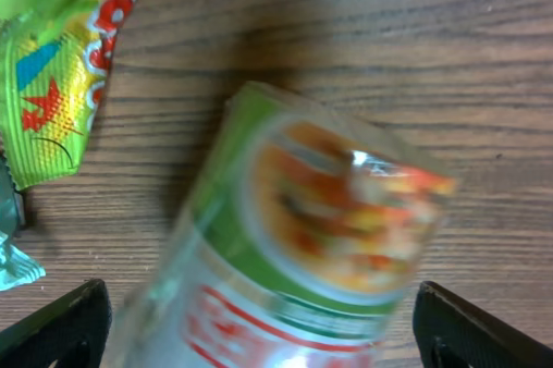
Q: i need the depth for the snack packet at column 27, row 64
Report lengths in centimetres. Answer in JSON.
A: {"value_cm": 12.0}
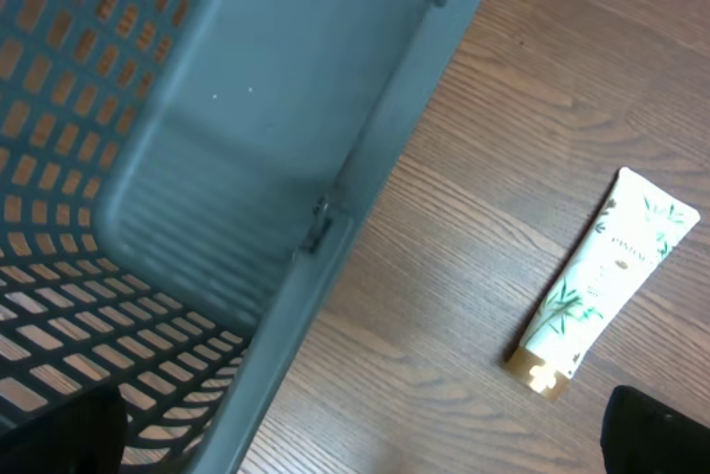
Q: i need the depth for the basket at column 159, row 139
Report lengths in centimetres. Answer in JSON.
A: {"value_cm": 46.3}
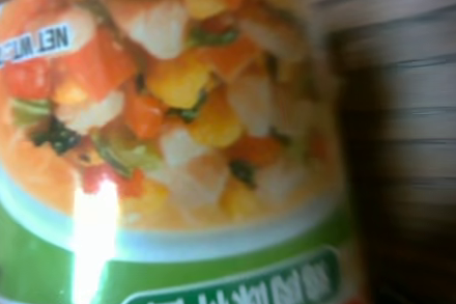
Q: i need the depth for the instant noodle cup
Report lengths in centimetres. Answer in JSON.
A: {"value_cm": 5.7}
